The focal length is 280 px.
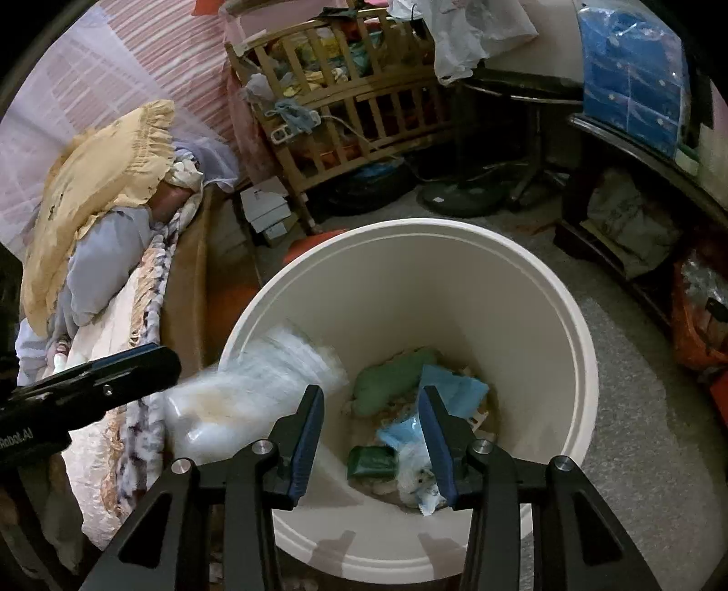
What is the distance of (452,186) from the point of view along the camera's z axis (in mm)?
985

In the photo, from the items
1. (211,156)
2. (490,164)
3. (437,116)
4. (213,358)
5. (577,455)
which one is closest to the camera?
(577,455)

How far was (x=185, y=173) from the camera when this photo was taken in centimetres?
40.9

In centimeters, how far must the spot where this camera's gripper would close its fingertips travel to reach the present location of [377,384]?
23.4

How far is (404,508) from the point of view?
10.30 inches

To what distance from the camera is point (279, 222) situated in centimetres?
104.4

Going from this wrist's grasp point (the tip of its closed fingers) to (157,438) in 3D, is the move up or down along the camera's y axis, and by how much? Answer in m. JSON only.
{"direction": "down", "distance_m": 0.056}

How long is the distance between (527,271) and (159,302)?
39.7 cm

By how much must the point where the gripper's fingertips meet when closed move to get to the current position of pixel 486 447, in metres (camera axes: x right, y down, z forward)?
(0.035, 0.001, -0.057)

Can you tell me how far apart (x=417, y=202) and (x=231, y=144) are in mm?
1031

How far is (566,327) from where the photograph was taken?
14.8 centimetres

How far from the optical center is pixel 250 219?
0.99 meters

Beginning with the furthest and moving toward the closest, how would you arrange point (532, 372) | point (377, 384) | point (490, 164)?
point (490, 164)
point (377, 384)
point (532, 372)

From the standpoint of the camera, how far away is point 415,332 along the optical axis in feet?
1.12

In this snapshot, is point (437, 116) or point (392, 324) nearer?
point (392, 324)

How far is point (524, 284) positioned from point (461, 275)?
0.222 feet

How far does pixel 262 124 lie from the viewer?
708mm

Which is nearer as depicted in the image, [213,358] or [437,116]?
[213,358]

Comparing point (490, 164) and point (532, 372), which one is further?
point (490, 164)

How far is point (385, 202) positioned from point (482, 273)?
0.95 m

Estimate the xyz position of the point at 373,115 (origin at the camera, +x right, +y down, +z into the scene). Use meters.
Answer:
(0.024, -0.750, 0.815)

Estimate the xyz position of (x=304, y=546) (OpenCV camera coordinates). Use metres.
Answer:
(-0.033, 0.121, 0.113)

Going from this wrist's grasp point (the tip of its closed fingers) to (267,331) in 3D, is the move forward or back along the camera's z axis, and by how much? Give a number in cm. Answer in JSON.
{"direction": "forward", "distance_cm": 10.5}

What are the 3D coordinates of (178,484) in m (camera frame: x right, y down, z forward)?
(-0.052, 0.045, 0.054)

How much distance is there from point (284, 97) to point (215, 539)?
1042 mm

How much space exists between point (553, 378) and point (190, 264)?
435 mm

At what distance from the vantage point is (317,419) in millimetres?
102
